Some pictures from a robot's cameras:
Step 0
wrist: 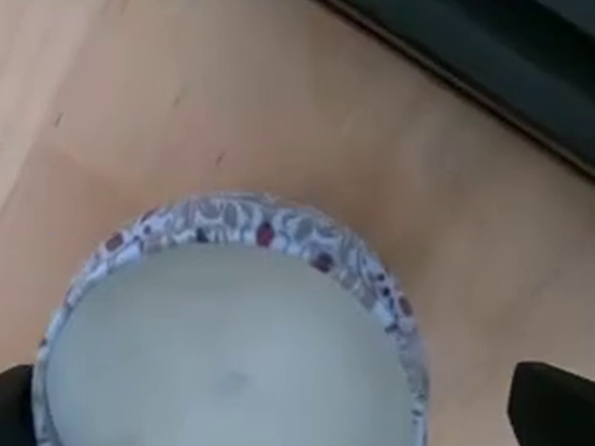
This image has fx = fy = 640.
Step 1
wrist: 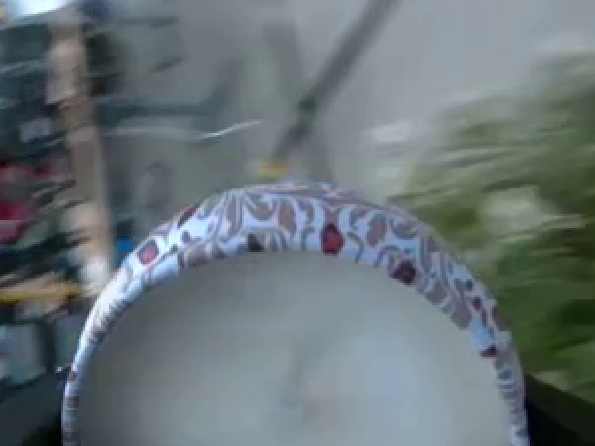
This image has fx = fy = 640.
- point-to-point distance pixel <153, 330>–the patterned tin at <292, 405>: 2.3 centimetres
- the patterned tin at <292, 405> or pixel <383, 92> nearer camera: the patterned tin at <292, 405>
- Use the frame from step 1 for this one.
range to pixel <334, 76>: 219.9 centimetres
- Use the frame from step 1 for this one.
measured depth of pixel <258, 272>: 8.6 centimetres
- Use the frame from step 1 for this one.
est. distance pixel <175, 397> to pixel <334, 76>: 217.2 centimetres
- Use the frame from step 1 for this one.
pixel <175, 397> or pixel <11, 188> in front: pixel <175, 397>
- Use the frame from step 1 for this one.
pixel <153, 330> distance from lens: 8.7 centimetres
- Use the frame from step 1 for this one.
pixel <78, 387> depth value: 8.3 centimetres
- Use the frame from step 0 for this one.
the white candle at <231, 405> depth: 9.6 centimetres
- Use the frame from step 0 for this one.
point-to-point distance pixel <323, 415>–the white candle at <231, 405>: 1.4 centimetres
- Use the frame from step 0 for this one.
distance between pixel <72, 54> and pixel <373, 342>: 7.7 centimetres
